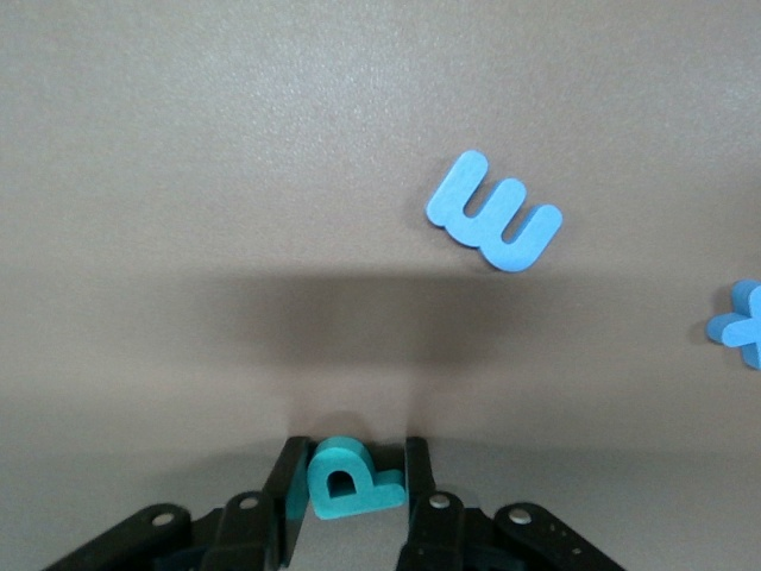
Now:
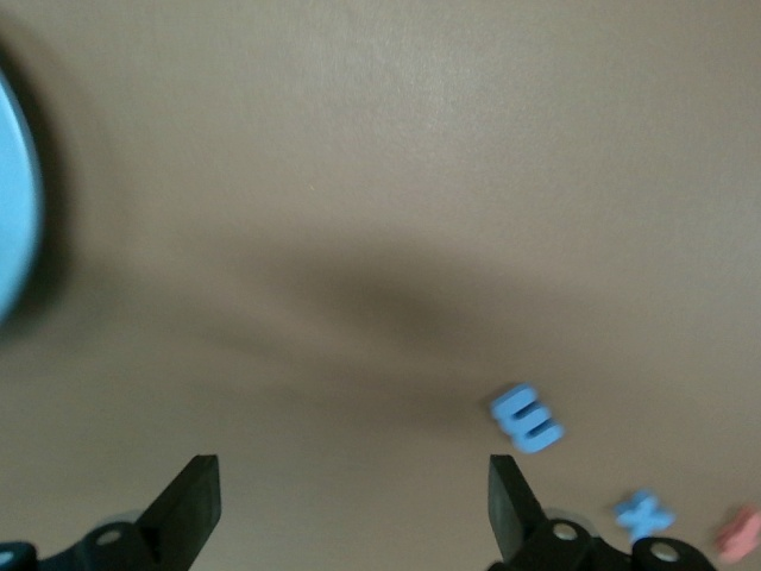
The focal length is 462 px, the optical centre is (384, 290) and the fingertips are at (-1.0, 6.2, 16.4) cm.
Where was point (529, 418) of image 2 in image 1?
[492, 208]
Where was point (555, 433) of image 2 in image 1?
[548, 222]
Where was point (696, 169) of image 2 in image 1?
out of view
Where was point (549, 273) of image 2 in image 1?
out of view
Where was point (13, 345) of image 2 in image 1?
out of view
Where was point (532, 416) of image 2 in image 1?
[495, 203]
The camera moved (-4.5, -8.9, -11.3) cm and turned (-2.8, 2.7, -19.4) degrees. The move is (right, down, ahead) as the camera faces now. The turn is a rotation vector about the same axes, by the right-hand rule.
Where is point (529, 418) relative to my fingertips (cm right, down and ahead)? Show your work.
In image 1: (492, 208)
Lens distortion: small
With the camera's turn undone = (492, 208) rotated by (2.8, -2.7, 19.4) degrees = (495, 223)
Parallax in y = 223 - 418 = -195 px
Pixels from centre = 223 - 290 = -67 px
Depth = (focal length * move down - pixels from centre * move ahead) / parallax = (462 * (-8.9) - (-67) * (-11.3)) / (-195) = (-4111.8 - 757.1) / (-195) = -4868.9 / (-195) = 25.0 cm
Right of the camera = (x - centre x) * depth / focal length = (529 - 384) * 25.0 / 462 = 7.8 cm
Down from the camera = (y - centre y) * depth / focal length = (418 - 290) * 25.0 / 462 = 6.9 cm
Offset = (right, down, depth) - fingertips = (7.8, 6.9, 25.0) - (-1.0, 6.2, 16.4) = (8.8, 0.7, 8.6) cm
If I closed now, would that point be between the fingertips? no
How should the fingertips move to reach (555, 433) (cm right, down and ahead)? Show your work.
In image 1: (548, 222)
Lens distortion: small
With the camera's turn undone = (548, 222) rotated by (2.8, -2.7, 19.4) degrees = (542, 255)
Parallax in y = 255 - 433 = -178 px
Pixels from centre = 255 - 290 = -35 px
Depth = (focal length * move down - pixels from centre * move ahead) / parallax = (462 * (-8.9) - (-35) * (-11.3)) / (-178) = (-4111.8 - 395.5) / (-178) = -4507.3 / (-178) = 25.3 cm
Right of the camera ~ 9.5 cm
Down from the camera ~ 7.9 cm
Offset = (right, down, depth) - fingertips = (9.5, 7.9, 25.3) - (-1.0, 6.2, 16.4) = (10.5, 1.7, 8.9) cm
If I closed now, would that point be between the fingertips? no
